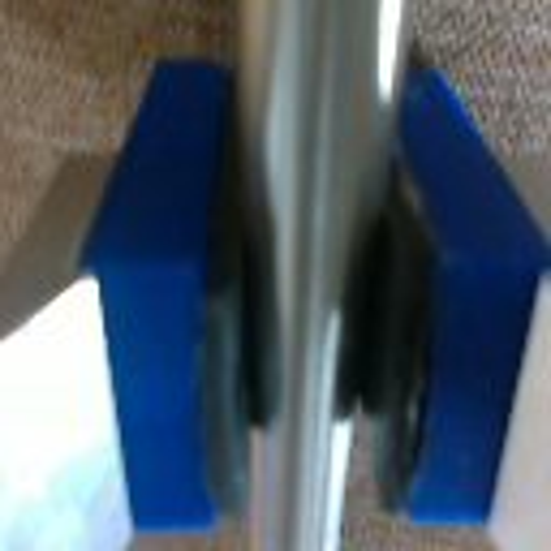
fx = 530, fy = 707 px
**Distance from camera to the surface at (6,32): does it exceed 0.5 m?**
No

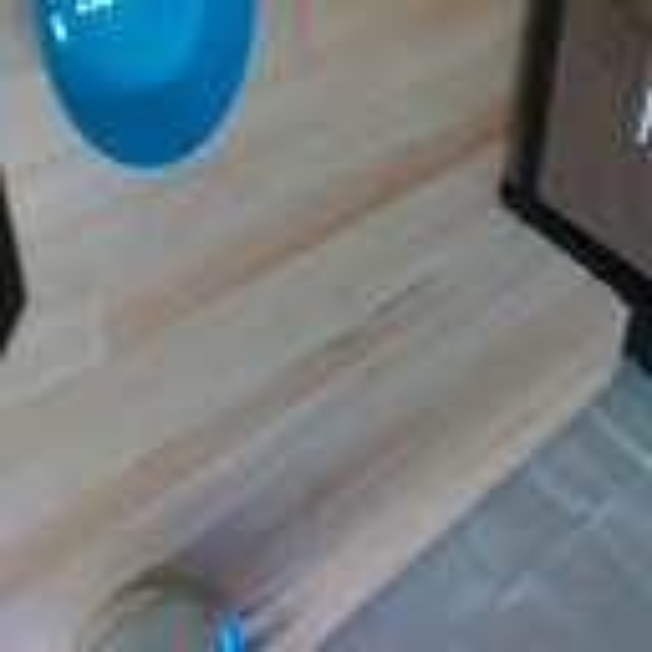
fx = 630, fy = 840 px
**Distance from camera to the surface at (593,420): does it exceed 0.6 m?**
Yes

